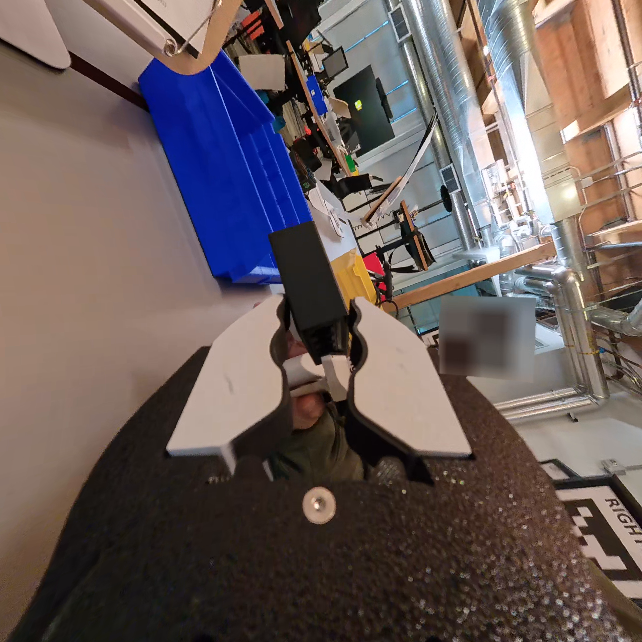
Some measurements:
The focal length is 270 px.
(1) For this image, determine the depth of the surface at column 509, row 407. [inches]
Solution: 144
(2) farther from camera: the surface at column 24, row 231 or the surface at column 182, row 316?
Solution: surface at column 182, row 316
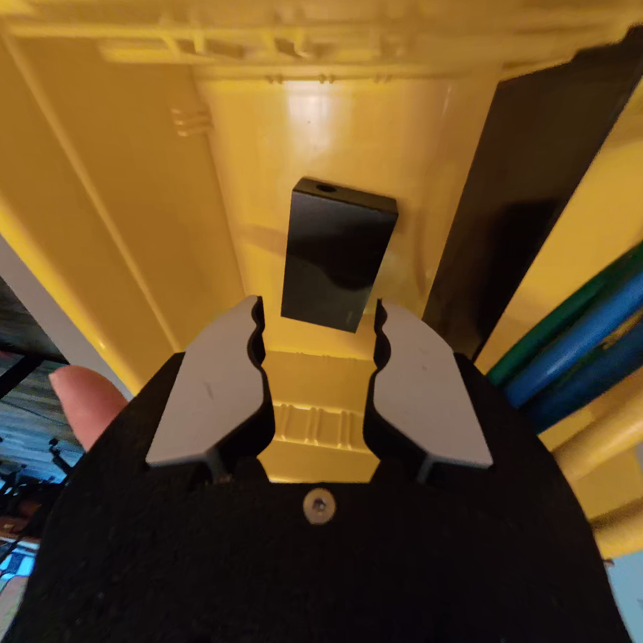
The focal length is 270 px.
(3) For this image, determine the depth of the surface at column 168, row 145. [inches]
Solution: 4
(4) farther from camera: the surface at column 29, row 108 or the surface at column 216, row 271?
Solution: surface at column 216, row 271
